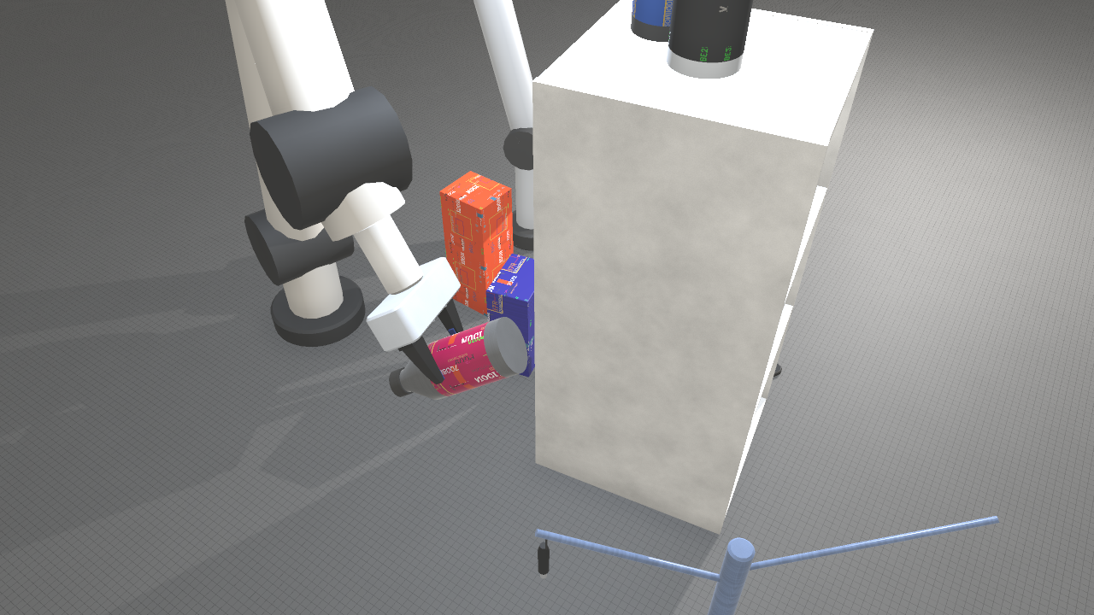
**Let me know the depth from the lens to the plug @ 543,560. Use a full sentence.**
The image puts the plug @ 543,560 at a depth of 63.6cm.

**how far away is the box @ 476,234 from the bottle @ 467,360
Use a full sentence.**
The direct distance between the bottle @ 467,360 and the box @ 476,234 works out to 38.4cm.

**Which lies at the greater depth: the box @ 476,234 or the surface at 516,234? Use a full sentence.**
In terms of distance to the camera, between the box @ 476,234 and the surface at 516,234 the larger belongs to the surface at 516,234.

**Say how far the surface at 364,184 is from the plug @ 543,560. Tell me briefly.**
Straight-line distance, the surface at 364,184 to the plug @ 543,560: 37.5cm.

